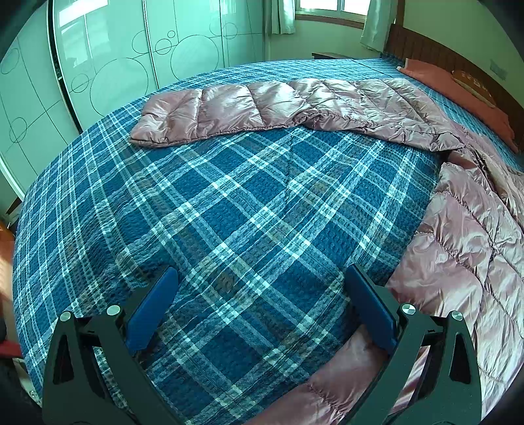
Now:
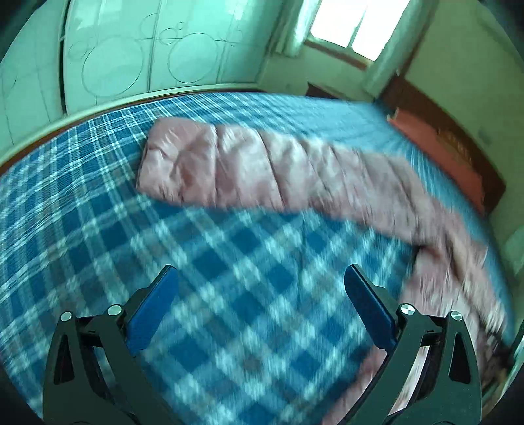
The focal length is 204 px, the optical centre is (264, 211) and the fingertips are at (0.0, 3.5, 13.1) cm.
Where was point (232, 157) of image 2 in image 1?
[213, 102]
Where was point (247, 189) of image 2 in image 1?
[226, 119]
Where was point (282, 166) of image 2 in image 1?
[265, 99]
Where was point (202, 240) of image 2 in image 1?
[184, 167]
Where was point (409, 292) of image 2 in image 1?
[439, 198]
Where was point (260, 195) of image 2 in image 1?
[240, 121]
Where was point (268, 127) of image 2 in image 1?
[257, 81]
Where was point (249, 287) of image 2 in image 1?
[227, 194]
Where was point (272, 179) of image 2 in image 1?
[254, 109]
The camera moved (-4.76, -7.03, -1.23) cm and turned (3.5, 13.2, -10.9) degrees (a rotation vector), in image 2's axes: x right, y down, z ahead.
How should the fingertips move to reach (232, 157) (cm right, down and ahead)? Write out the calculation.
Match in image 1: (213, 102)
Lens distortion: too large to triangulate
Estimated depth: about 20.6 cm
Right of the camera: about -3.4 cm
Down from the camera: about -5.7 cm
Offset = (right, down, depth) - fingertips = (-3.4, -5.7, 20.6) - (0.0, 3.5, 13.1) = (-3.4, -9.2, 7.5) cm
Would the fingertips close on that exact spot? no
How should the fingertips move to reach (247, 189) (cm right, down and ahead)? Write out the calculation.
Match in image 1: (226, 119)
Lens distortion: too large to triangulate
Estimated depth: about 20.3 cm
Right of the camera = (x - centre x) * depth / focal length = (247 - 264) * 20.3 / 204 = -1.7 cm
Down from the camera = (y - centre y) * depth / focal length = (189 - 211) * 20.3 / 204 = -2.2 cm
Offset = (right, down, depth) - fingertips = (-1.7, -2.2, 20.3) - (0.0, 3.5, 13.1) = (-1.7, -5.7, 7.2) cm
Would the fingertips close on that exact spot? no
